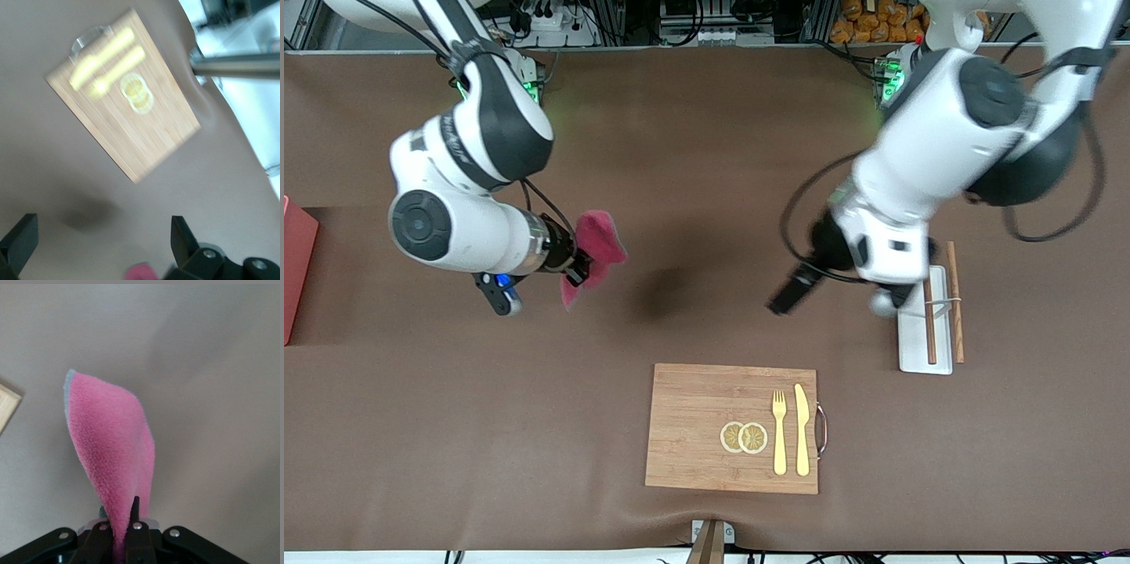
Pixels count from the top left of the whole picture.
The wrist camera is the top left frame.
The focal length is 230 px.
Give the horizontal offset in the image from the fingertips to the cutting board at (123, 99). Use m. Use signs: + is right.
0.020

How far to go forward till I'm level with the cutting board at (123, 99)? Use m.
0.369

